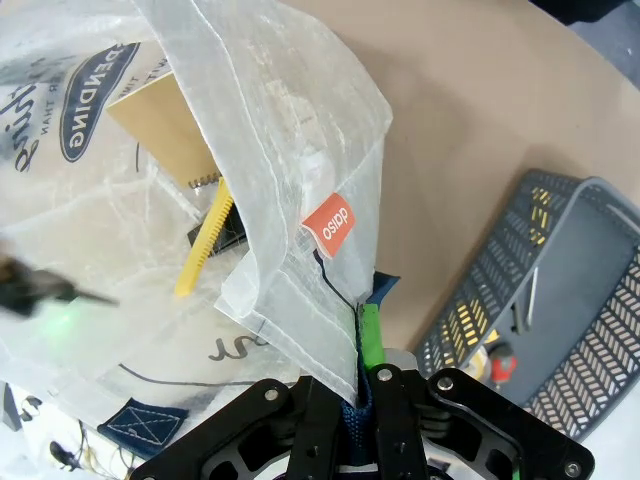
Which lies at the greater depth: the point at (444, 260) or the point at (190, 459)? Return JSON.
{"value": "point at (444, 260)"}
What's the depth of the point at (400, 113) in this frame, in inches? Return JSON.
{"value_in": 12.5}
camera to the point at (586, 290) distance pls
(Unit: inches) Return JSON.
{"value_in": 13.2}
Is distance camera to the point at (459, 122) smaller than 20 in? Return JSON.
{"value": true}
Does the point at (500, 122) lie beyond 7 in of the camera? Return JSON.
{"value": true}
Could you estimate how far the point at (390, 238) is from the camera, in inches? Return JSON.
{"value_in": 14.1}
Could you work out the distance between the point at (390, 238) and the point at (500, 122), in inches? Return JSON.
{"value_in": 6.3}
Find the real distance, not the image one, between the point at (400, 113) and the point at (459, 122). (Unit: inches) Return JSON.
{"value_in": 2.3}
